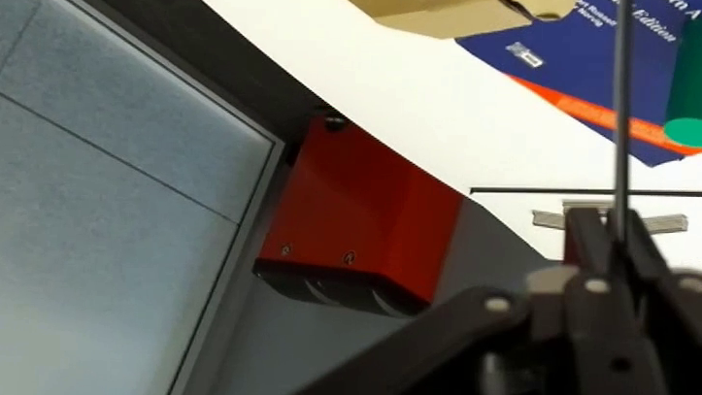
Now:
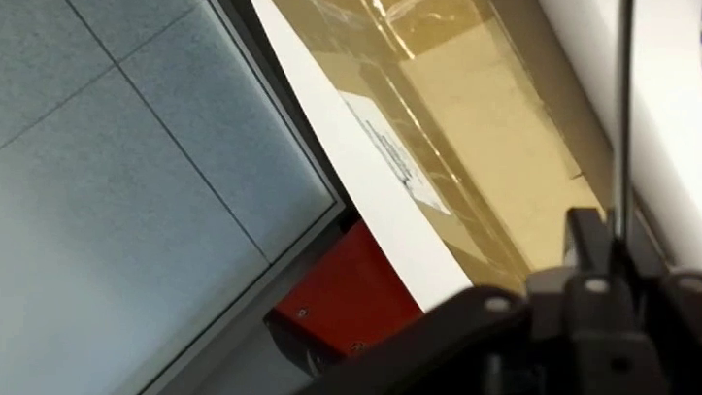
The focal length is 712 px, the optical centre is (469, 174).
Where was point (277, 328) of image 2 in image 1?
[268, 274]
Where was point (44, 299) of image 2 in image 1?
[34, 339]
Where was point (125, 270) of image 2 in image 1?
[100, 282]
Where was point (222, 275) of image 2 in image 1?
[196, 251]
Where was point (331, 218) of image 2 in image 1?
[276, 160]
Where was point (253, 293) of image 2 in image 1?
[234, 256]
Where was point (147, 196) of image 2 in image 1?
[86, 206]
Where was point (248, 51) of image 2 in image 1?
[118, 27]
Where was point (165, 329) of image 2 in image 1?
[166, 321]
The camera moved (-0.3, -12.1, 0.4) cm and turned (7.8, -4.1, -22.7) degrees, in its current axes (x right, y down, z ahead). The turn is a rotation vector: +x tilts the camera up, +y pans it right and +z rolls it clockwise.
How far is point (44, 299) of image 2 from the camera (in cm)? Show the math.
Same point in image 1: (34, 339)
Lens distortion: small
Corrected for the turn = (34, 339) rotated by (-7.8, 4.1, 22.7) degrees = (43, 262)
Parallax in y = 262 − 299 = -37 px
Pixels from centre = 262 − 174 = 88 px
Depth = (focal length × move down − pixels from centre × move ahead) ÷ parallax = (712 × (-12.1) − 88 × 0.4) ÷ (-37) = (-8615.2 − 35.2) ÷ (-37) = -8650.4 ÷ (-37) = 233.8 cm
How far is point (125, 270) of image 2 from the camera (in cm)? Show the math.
Same point in image 1: (100, 282)
Lens distortion: small
Corrected for the turn = (100, 282) rotated by (-7.8, 4.1, 22.7) degrees = (125, 235)
Parallax in y = 235 − 270 = -35 px
Pixels from centre = 235 − 174 = 61 px
Depth = (focal length × move down − pixels from centre × move ahead) ÷ parallax = (712 × (-12.1) − 61 × 0.4) ÷ (-35) = (-8615.2 − 24.4) ÷ (-35) = -8639.6 ÷ (-35) = 246.8 cm
